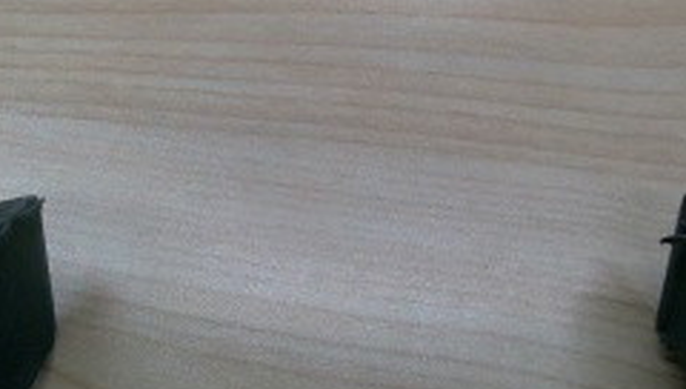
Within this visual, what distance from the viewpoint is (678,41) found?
5.02 inches

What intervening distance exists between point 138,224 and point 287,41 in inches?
1.84

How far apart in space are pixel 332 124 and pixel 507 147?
3.2 centimetres

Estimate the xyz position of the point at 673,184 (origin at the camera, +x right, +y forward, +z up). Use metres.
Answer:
(0.058, 0.114, 0.002)

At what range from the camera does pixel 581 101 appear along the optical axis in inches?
4.73

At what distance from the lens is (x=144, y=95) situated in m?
0.116

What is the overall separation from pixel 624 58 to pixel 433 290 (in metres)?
0.063

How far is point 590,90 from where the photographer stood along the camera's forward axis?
0.398 ft

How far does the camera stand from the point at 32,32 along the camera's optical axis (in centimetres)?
12.1

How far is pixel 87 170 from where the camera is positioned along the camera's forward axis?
109 mm

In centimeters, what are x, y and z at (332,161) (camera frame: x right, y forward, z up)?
(-0.2, 11.2, 0.6)

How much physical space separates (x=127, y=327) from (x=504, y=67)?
0.276 feet

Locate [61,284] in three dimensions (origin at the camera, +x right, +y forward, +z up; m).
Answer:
(-0.047, 0.100, -0.015)

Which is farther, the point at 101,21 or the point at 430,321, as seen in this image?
the point at 101,21

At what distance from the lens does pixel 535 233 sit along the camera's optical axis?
0.356 ft

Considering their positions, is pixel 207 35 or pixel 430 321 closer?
pixel 430 321

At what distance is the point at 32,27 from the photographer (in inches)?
4.77

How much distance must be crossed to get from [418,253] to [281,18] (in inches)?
2.19

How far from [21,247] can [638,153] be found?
103mm

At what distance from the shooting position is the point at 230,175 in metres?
0.110
